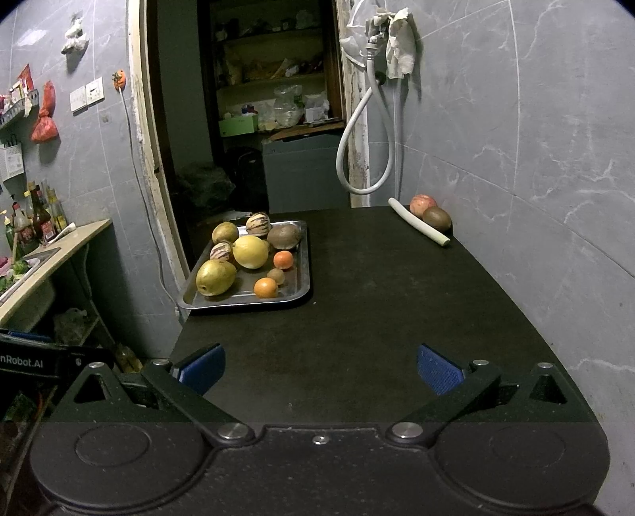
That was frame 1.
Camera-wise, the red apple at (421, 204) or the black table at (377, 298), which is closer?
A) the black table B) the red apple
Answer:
A
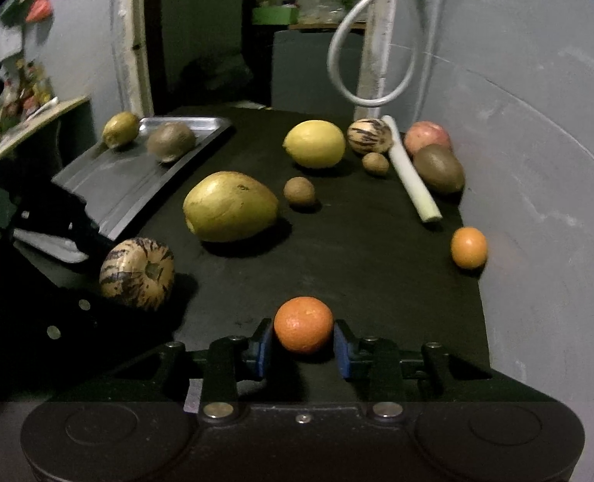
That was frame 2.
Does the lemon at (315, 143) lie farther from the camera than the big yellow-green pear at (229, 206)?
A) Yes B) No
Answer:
A
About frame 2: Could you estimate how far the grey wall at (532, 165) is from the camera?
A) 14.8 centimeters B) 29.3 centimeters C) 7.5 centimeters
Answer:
A
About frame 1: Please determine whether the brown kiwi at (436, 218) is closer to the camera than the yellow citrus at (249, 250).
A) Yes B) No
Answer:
B
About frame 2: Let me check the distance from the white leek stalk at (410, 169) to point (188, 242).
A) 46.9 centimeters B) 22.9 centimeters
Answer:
B
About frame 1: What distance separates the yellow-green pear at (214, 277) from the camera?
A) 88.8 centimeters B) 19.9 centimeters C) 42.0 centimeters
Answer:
C
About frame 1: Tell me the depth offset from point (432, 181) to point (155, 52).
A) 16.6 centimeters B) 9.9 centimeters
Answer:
B
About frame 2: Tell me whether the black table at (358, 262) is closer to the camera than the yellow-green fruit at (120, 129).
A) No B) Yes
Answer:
B
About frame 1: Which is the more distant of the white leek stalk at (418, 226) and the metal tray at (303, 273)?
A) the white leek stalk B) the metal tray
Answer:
A
